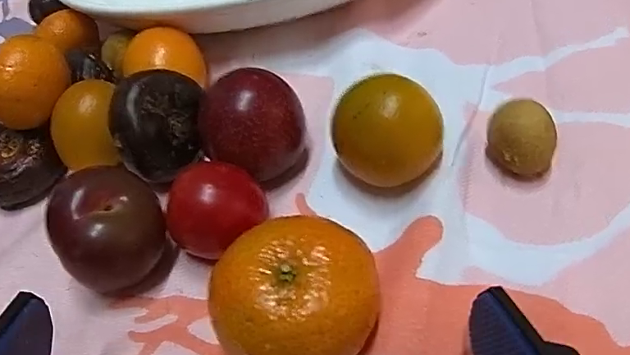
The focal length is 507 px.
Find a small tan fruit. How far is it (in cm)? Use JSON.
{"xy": [523, 139], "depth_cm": 14.6}
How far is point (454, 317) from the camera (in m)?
0.13
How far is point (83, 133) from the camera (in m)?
0.19
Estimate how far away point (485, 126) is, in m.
0.17
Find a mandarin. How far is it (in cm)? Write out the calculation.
Location: (292, 298)
Opposite edges: (207, 310), (380, 288)
Size in pixels = sqrt((380 - 207)**2 + (310 - 288)**2) = 174 px
Actual size ~ 4.3 cm
Depth = focal length * actual size / size in pixels = 507 * 4.3 / 174 = 12.5 cm
